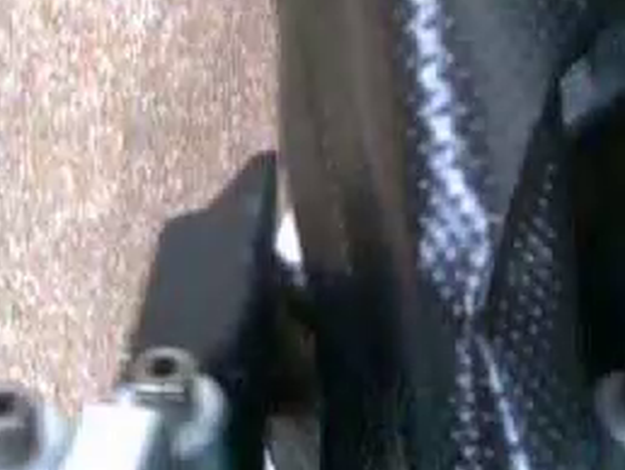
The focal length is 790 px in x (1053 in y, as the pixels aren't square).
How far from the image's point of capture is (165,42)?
33.4cm

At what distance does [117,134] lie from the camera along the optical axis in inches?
12.81

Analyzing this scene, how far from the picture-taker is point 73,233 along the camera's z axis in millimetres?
317

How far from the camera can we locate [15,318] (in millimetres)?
309

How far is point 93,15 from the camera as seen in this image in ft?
1.077

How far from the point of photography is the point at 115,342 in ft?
1.036

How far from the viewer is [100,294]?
1.039 ft

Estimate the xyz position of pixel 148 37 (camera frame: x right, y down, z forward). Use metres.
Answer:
(-0.070, -0.063, 0.332)

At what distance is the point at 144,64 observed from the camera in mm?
331

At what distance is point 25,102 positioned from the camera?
1.045ft
